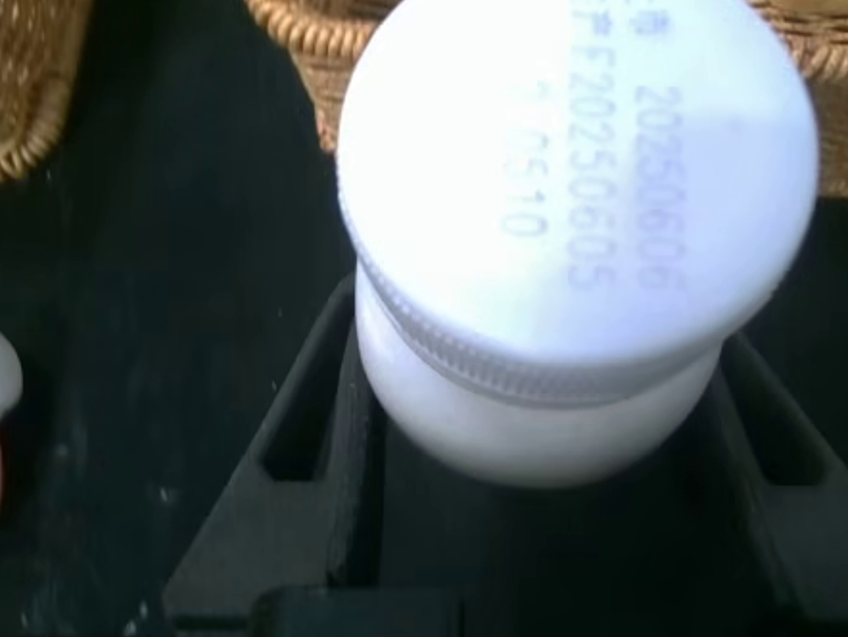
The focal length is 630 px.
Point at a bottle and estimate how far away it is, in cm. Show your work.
Location: (576, 162)
Edge pixels: (346, 225), (806, 225)
Apparent size = 806 - 346 = 460 px
Real size: about 4.8 cm
Distance = focal length * real size / apparent size = 630 * 4.8 / 460 = 6.6 cm
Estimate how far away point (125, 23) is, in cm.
22.8
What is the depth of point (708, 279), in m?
0.061
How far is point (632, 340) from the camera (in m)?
0.060
